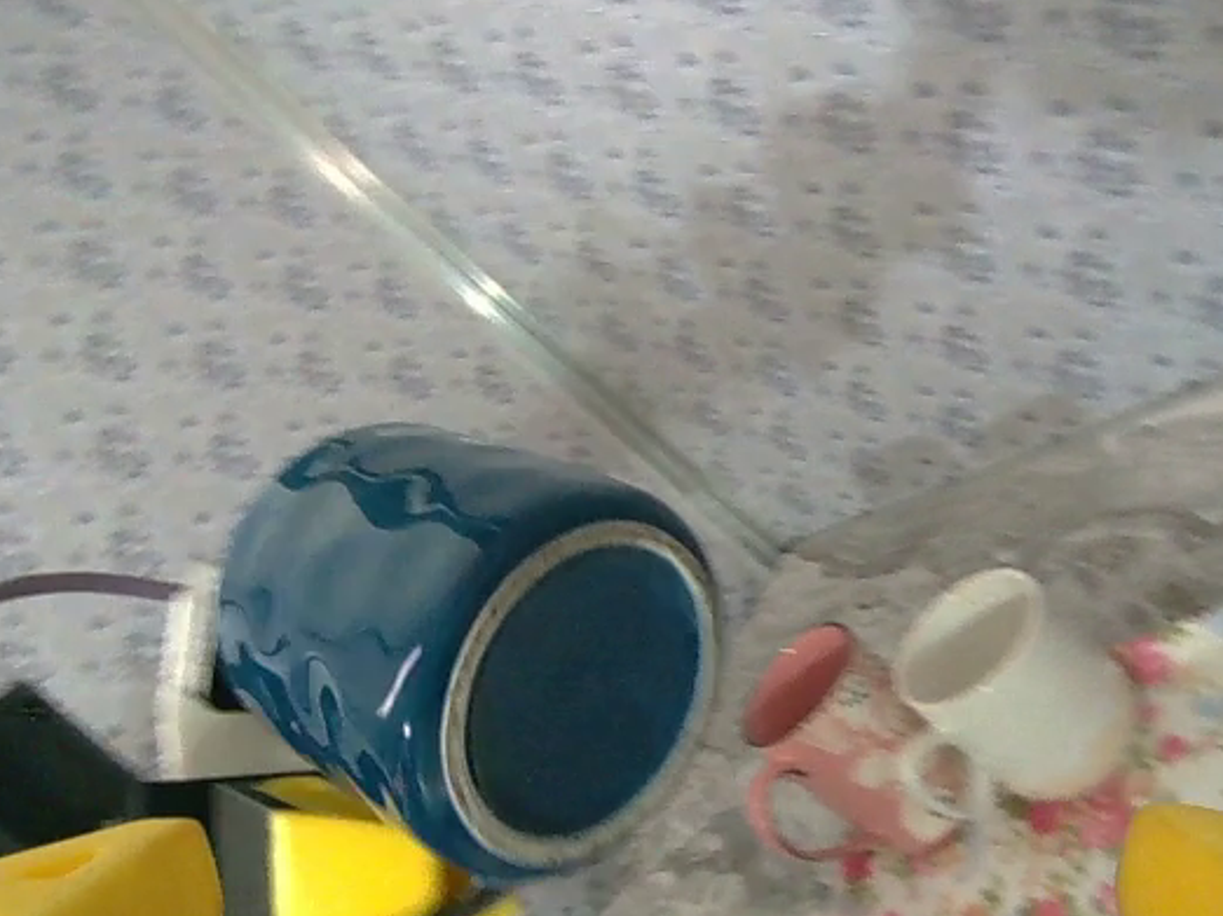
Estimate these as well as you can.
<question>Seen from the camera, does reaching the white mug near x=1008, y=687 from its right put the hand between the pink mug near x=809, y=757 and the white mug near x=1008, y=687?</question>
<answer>no</answer>
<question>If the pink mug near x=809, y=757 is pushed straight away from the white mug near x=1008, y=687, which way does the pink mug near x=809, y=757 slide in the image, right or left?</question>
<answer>left</answer>
